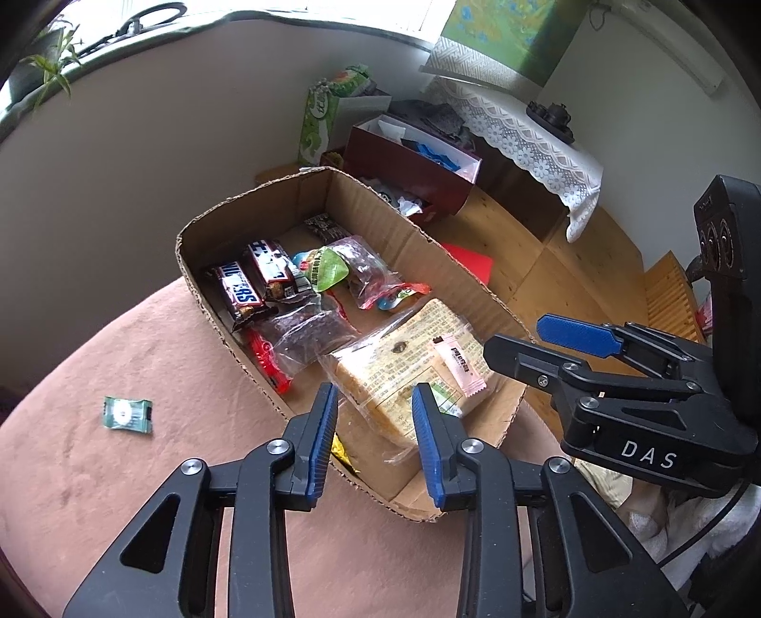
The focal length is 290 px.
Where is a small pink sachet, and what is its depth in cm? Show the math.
Position in the image: (459, 364)
Opposite edges: (439, 336), (478, 393)
Size in the image = √((478 - 439)² + (393 - 336)²) = 69 px
True size ≈ 5.0 cm
Distance = focal length × true size / size in the image = 290 × 5.0 / 69 = 21.0 cm
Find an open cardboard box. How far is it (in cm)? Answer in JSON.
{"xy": [200, 295], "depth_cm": 16.2}
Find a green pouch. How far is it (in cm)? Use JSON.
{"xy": [328, 269], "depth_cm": 22.8}
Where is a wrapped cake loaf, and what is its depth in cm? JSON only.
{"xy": [404, 362], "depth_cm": 20.1}
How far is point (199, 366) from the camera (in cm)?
19.6
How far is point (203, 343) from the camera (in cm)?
20.5
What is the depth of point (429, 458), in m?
0.081
